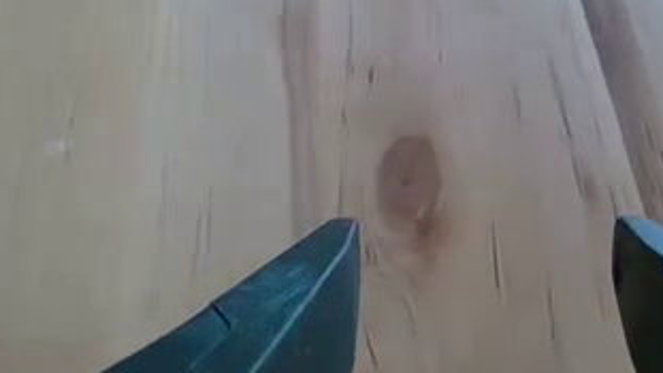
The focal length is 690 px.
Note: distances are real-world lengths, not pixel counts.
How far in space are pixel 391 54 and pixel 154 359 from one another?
0.476ft

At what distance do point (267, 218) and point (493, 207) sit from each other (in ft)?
0.187

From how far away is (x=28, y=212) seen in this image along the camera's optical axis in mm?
163

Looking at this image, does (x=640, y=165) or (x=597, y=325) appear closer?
(x=597, y=325)

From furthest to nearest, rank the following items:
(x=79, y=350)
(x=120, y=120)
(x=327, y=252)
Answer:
(x=120, y=120), (x=79, y=350), (x=327, y=252)

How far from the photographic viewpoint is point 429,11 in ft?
0.684

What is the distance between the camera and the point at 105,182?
169 millimetres

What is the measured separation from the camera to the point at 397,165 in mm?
179

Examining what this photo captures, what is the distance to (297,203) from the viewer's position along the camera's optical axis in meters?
0.171

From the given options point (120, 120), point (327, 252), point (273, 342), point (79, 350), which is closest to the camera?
point (273, 342)

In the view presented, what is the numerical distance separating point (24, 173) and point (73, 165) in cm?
1.0

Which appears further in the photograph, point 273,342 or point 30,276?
point 30,276

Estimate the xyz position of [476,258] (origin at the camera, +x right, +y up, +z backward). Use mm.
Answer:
(36, -18, -169)

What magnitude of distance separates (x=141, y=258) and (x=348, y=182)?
51 millimetres

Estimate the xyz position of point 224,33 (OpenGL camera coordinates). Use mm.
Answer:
(-29, 43, -195)

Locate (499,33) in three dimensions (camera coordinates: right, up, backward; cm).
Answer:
(5.2, 4.8, -20.8)

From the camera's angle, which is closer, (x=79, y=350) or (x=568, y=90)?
(x=79, y=350)

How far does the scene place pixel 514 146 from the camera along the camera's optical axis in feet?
0.614

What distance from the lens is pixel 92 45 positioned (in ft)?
0.614

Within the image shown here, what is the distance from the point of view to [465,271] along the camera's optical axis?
0.167m

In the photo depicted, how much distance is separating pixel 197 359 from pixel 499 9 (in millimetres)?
176

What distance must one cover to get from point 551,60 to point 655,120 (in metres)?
0.036

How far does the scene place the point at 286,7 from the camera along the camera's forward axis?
202mm
